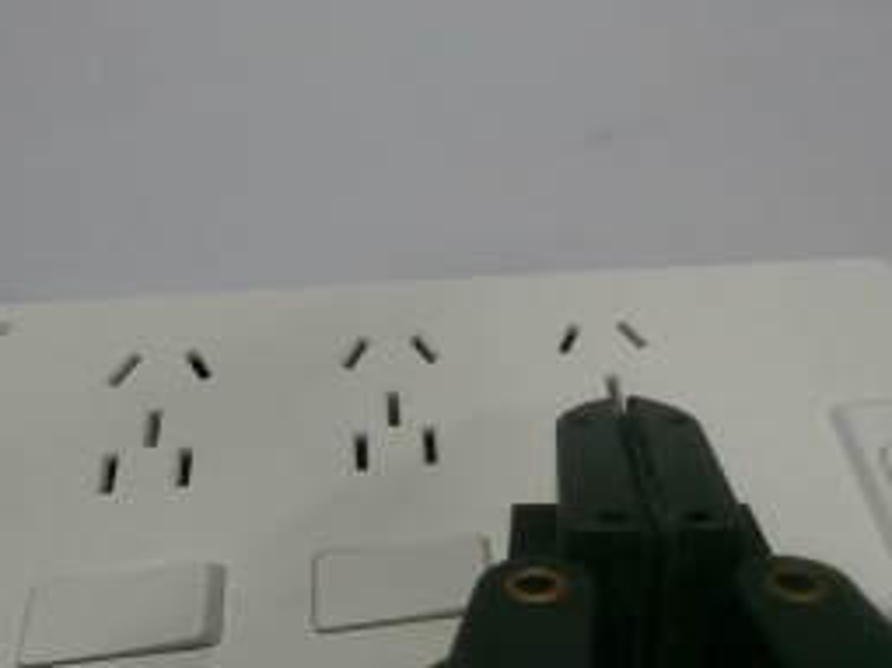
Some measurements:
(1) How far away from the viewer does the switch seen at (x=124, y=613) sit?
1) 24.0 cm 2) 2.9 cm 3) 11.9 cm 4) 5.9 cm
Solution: 3)
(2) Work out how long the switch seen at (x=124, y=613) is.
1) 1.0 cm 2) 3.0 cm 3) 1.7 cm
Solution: 2)
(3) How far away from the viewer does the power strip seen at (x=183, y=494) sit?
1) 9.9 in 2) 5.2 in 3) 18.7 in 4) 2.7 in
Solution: 2)
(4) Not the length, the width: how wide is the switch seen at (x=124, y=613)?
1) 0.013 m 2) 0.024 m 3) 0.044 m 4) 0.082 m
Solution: 1)
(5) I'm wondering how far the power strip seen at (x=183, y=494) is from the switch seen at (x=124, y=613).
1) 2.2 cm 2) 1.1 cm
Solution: 1)
